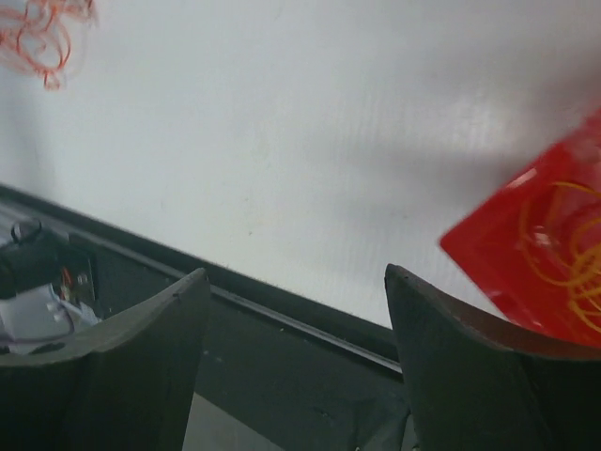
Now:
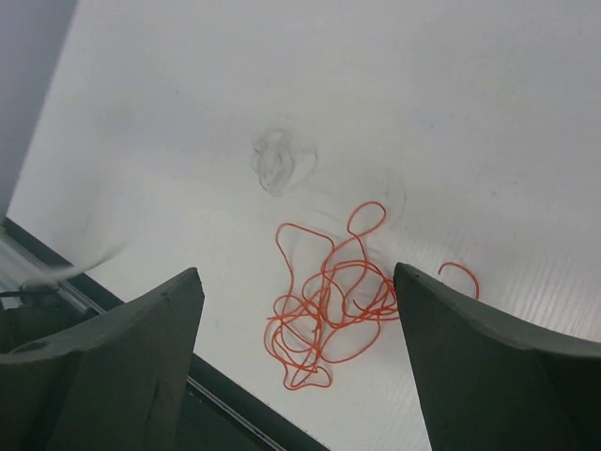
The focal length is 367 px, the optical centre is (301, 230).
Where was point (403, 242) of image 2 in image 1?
[295, 29]
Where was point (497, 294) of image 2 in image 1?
[412, 43]
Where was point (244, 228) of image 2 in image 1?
[149, 94]
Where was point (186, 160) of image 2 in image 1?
[78, 44]
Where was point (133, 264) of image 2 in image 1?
[83, 178]
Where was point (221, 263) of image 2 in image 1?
[144, 142]
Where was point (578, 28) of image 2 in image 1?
out of view
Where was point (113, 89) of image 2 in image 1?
out of view
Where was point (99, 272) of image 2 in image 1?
[64, 198]
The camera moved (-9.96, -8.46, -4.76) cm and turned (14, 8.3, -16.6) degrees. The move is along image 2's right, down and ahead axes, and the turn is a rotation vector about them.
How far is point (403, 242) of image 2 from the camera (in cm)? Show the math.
Same point in image 1: (295, 29)
Lens distortion: small
Corrected for the turn = (295, 29) rotated by (-14, -8.3, 16.6) degrees = (285, 131)
Disparity in x = 285 - 403 = -118 px
Pixels from centre = 285 - 301 = -16 px
Depth = (focal length * move right - pixels from centre * move ahead) / disparity = (367 * (-9.96) - (-16) * (-4.76)) / (-118) = (-3655.32 - 76.16) / (-118) = -3731.48 / (-118) = 31.6 cm
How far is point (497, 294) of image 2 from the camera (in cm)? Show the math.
Same point in image 1: (412, 43)
Lens distortion: small
Corrected for the turn = (412, 43) rotated by (-14, -8.3, 16.6) degrees = (381, 176)
Disparity in y = 176 - 294 = -118 px
Pixels from centre = 176 - 230 = -54 px
Depth = (focal length * move down - pixels from centre * move ahead) / disparity = (367 * (-8.46) - (-54) * (-4.76)) / (-118) = (-3104.82 - 257.04) / (-118) = -3361.86 / (-118) = 28.5 cm
